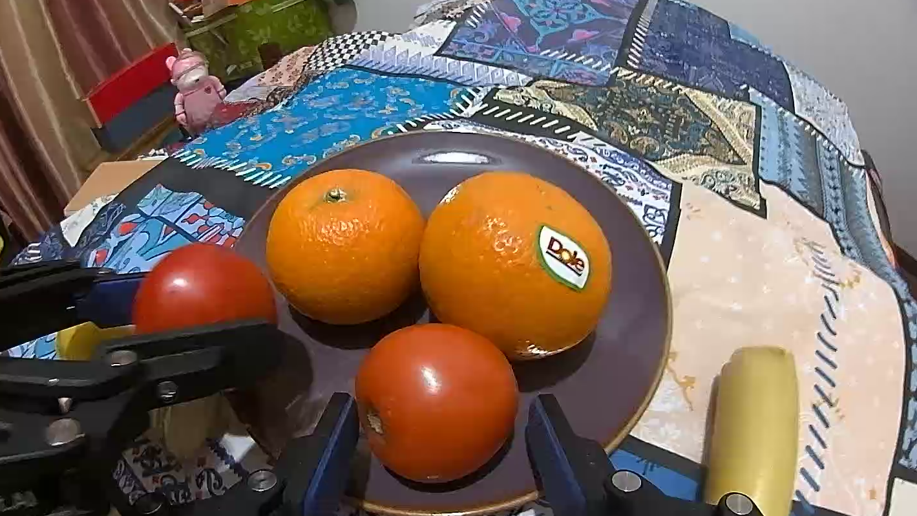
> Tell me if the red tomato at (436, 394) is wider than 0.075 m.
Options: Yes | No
No
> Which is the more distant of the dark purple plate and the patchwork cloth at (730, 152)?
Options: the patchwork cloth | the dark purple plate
the patchwork cloth
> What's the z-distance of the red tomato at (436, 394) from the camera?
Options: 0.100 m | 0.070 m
0.100 m
